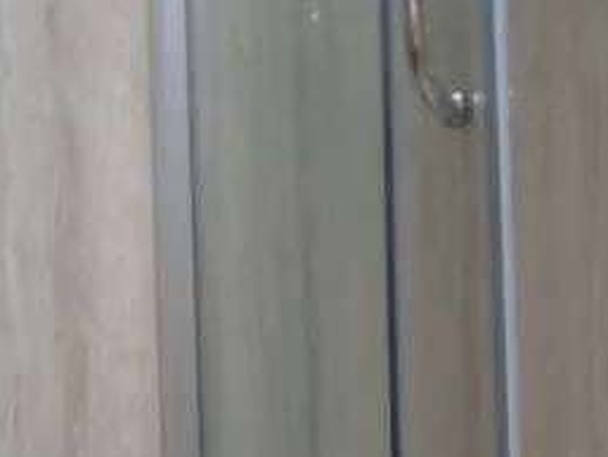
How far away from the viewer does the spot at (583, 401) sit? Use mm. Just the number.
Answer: 1134
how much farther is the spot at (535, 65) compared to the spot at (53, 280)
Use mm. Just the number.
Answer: 320
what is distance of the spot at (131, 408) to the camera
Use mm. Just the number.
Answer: 825
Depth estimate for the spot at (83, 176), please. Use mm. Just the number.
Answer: 821
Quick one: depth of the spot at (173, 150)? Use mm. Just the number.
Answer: 832
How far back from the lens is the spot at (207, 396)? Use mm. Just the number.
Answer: 811
